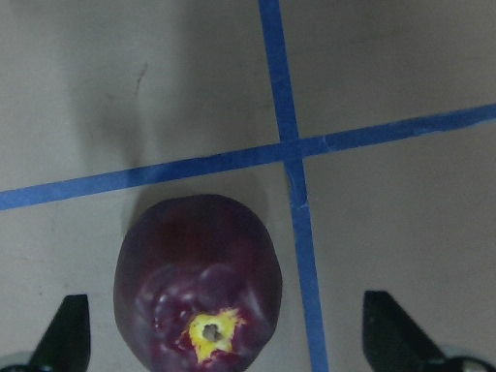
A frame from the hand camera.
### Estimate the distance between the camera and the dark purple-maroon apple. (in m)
0.168 meters

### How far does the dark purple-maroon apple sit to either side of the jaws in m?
left 0.009 meters

